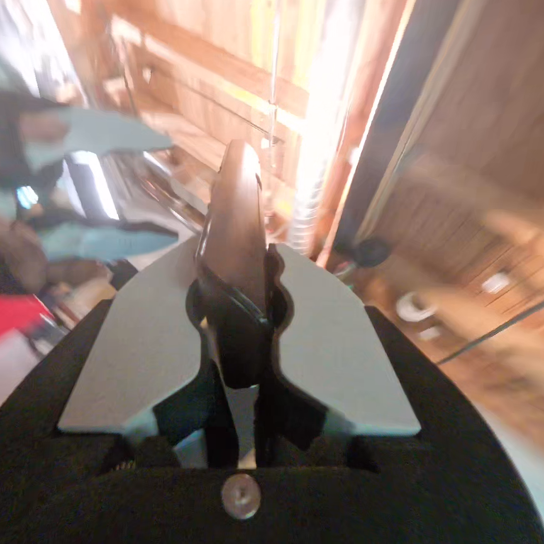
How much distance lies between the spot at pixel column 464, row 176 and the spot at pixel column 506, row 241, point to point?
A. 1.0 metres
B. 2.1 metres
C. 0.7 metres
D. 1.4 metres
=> C.
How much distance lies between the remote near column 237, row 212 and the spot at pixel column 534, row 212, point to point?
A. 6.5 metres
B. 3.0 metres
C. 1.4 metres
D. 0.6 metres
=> B.
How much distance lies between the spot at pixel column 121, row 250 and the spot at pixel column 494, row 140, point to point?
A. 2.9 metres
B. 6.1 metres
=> A.
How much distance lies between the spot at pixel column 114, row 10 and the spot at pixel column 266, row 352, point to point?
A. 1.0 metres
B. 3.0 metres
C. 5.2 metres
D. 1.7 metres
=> C.
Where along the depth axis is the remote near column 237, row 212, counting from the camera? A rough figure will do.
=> 0.1 metres
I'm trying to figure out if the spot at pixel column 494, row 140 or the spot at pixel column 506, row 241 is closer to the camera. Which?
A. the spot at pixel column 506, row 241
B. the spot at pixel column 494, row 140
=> B.
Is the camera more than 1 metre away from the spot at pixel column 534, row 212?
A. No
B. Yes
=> B.
